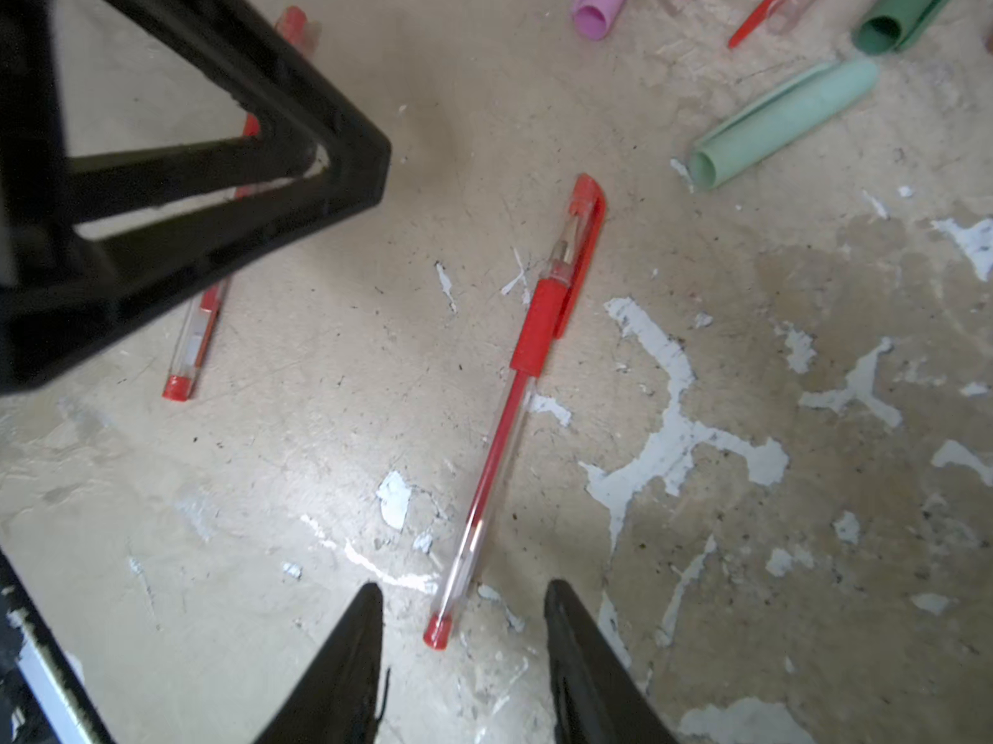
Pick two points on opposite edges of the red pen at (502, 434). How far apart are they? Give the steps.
True span ≈ 15.3 cm
Opposite edges: (425, 642), (597, 184)
Apparent span = √((597 − 425)² + (642 − 184)²) = 489 px
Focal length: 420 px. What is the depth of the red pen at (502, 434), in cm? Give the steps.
Depth = focal length × true span / apparent span = 420 × 15.3 / 489 = 13.1 cm
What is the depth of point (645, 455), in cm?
13.3
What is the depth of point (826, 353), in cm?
13.0
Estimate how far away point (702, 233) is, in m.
0.14
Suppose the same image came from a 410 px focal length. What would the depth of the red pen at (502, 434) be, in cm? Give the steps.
Depth = focal length × true span / apparent span = 410 × 15.3 / 489 = 12.8 cm
